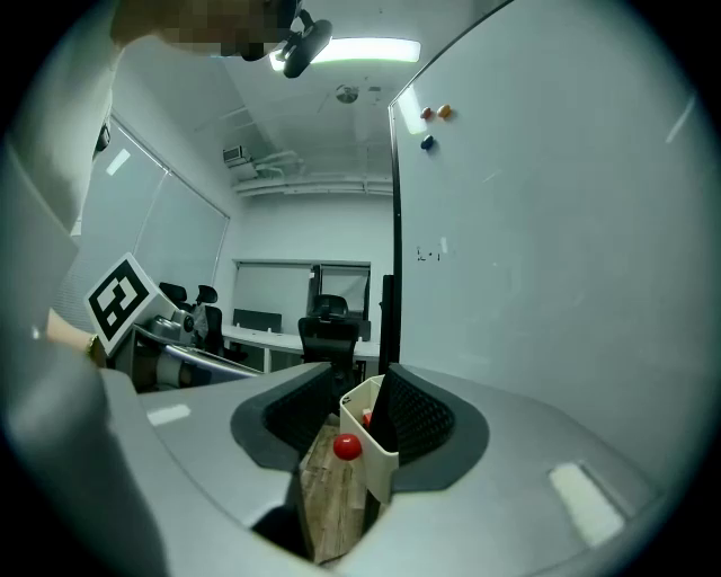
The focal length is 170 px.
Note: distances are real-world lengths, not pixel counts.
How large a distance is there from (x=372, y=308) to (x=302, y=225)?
1.519 m

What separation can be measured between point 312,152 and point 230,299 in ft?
8.246

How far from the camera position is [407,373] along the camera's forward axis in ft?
0.273

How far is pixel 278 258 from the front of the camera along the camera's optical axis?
2239mm

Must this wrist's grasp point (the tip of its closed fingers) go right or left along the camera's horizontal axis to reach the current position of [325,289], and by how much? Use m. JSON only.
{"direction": "left", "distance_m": 0.488}

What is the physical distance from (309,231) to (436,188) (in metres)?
2.309

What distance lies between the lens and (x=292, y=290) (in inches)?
88.65

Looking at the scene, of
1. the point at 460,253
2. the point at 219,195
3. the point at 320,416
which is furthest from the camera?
the point at 219,195

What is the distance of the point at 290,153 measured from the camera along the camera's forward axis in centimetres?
194.1

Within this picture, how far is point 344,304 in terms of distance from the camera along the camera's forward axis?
1.361 m

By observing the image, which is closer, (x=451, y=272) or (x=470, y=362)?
(x=470, y=362)

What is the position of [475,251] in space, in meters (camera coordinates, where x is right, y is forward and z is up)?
(0.133, 0.174, 0.038)

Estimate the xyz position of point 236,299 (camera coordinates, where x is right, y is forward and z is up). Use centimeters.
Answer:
(-187.4, 223.3, -21.6)

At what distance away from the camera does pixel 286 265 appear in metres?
2.312

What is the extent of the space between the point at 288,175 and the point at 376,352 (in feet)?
8.507

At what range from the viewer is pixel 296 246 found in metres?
2.266

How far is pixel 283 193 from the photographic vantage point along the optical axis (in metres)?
2.415

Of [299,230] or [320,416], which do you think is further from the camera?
[299,230]

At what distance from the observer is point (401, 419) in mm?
76

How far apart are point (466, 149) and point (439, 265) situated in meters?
0.178

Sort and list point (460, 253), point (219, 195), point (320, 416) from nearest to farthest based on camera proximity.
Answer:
point (320, 416) → point (460, 253) → point (219, 195)

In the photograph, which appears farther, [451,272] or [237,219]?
[237,219]

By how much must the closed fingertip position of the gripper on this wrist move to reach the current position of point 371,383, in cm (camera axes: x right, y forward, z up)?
(2.2, 12.1, -9.1)

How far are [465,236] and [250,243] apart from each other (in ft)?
9.216

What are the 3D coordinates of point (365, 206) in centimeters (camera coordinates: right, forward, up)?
(7.2, 234.1, 113.1)

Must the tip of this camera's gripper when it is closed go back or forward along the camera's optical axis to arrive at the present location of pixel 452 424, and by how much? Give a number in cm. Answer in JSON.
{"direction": "back", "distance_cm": 6.2}

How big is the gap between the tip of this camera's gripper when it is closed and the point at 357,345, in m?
1.785
